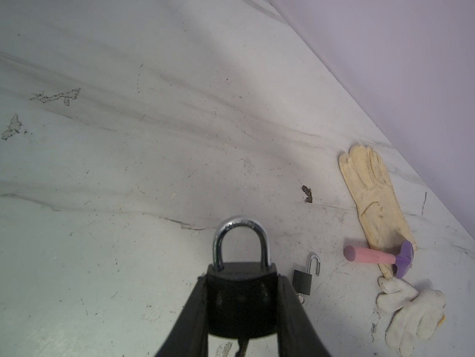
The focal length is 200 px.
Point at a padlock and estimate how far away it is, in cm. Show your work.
Location: (242, 283)
Edges: (207, 278), (277, 278)
Apparent span = 277 - 207 = 70 px
True span ≈ 3.0 cm
Depth = focal length · true span / apparent span = 200 · 3.0 / 70 = 8.6 cm
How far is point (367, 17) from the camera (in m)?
0.38
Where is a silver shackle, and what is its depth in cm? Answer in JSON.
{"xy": [238, 221], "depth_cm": 8.8}
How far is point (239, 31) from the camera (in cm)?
37.3
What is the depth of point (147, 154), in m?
0.26
